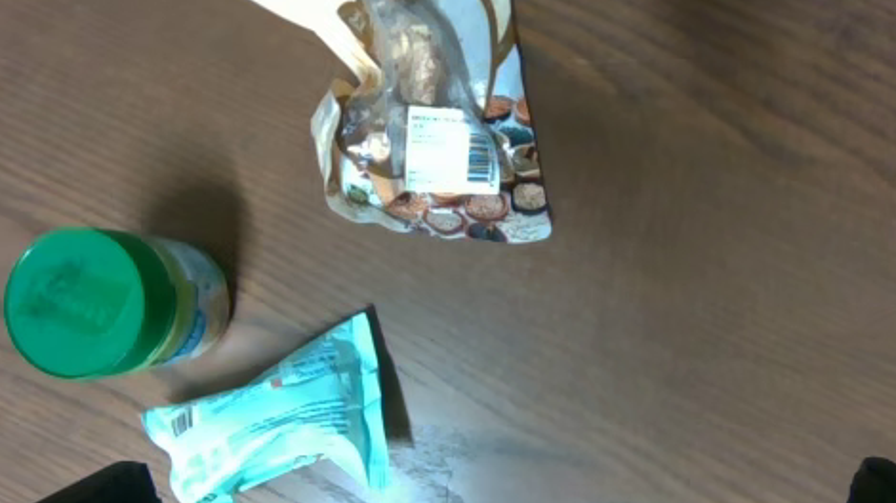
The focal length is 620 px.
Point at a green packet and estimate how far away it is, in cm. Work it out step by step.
Location: (248, 433)
Edges: (174, 491), (380, 395)
Span in the image = sqrt((380 - 174)^2 + (491 - 395)^2) = 227 px
True span ≈ 10.9 cm
Depth = focal length * true span / span in the image = 620 * 10.9 / 227 = 29.8 cm
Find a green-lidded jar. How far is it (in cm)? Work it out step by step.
Location: (117, 298)
Edges: (117, 231), (117, 374)
Span in the image = 374 - 231 = 143 px
True span ≈ 6.1 cm
Depth = focal length * true span / span in the image = 620 * 6.1 / 143 = 26.4 cm
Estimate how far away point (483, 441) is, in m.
0.33
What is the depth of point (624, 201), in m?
0.32
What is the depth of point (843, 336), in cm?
30.8
